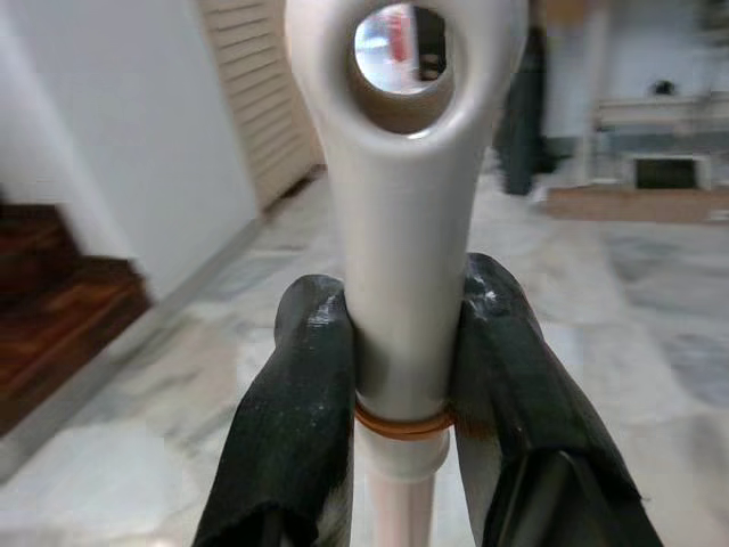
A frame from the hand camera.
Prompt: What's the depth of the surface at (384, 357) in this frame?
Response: 8.1cm

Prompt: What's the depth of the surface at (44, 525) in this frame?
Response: 88.0cm

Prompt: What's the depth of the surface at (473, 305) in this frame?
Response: 7.9cm

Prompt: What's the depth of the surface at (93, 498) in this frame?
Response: 91.3cm

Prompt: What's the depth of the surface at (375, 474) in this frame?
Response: 11.1cm

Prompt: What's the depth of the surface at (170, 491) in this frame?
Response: 90.4cm

